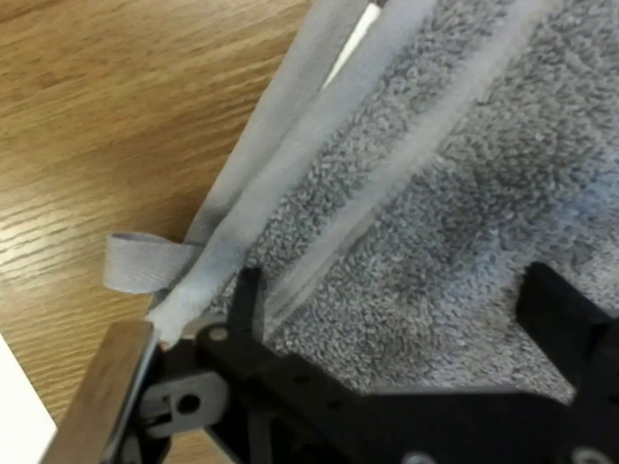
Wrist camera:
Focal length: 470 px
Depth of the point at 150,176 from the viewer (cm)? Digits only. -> 16.9
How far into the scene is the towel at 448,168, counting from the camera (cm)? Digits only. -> 15.6
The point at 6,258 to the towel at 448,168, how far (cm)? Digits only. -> 16.9
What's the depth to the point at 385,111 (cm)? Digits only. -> 15.3
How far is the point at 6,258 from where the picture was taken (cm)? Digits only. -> 18.5
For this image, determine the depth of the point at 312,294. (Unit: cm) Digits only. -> 17.3
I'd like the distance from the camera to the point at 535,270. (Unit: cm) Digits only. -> 15.2
